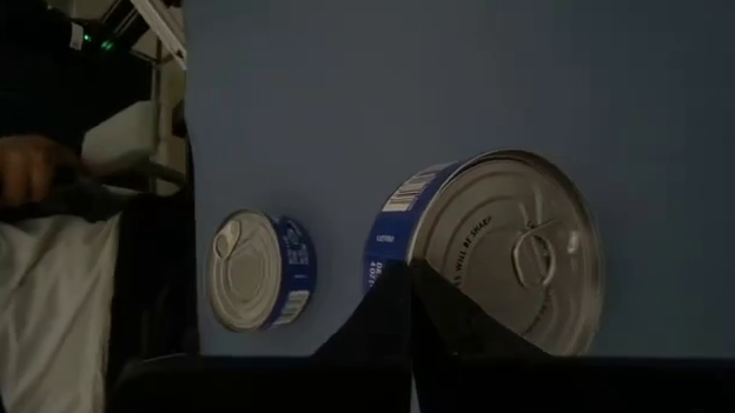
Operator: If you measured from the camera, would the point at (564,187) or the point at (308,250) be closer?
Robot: point at (564,187)
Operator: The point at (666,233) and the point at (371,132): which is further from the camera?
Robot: point at (371,132)
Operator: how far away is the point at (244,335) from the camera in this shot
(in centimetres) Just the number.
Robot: 29.6
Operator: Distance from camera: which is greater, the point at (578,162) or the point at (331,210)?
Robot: point at (331,210)
